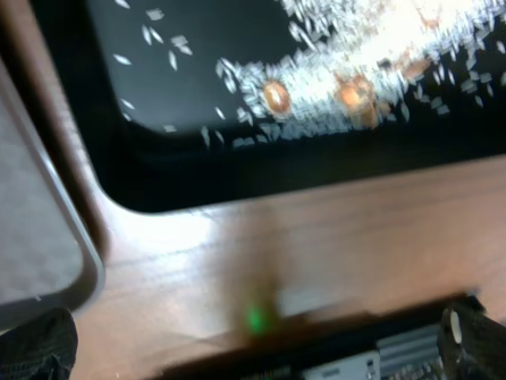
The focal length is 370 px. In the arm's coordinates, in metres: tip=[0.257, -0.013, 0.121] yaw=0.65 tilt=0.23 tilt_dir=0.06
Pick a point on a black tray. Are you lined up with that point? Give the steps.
Black tray: pixel (168, 169)
Going straight down, the gripper lands at: (205, 141)
Gap right in the picture ≈ -0.022 m
Gap up in the picture ≈ -0.014 m
Picture right, in the arm's axes = (cos(yaw), sin(yaw)) = (cos(0.65), sin(0.65)) = (0.796, 0.605)
Picture up, in the arm's axes = (-sin(yaw), cos(yaw)) = (-0.605, 0.796)
Move = gap right * picture right + gap up * picture up = -0.022 * (0.796, 0.605) + (-0.014) * (-0.605, 0.796) = (-0.009, -0.024) m
New position = tip + move = (0.257, -0.013) + (-0.009, -0.024) = (0.248, -0.037) m
Distance to move = sqrt((-0.009)^2 + (-0.024)^2) = 0.026 m
Lined up (within 0.02 m)? 0.026 >= 0.02, so no
